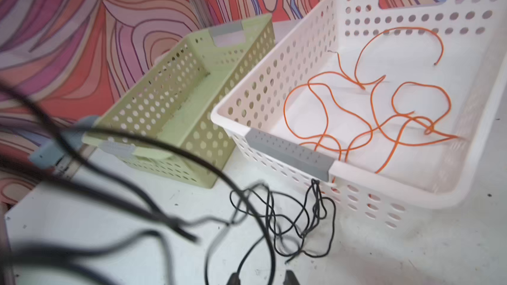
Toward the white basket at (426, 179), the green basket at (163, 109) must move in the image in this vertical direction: down.
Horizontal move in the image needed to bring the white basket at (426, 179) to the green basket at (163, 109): left.
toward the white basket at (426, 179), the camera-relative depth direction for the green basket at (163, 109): closer
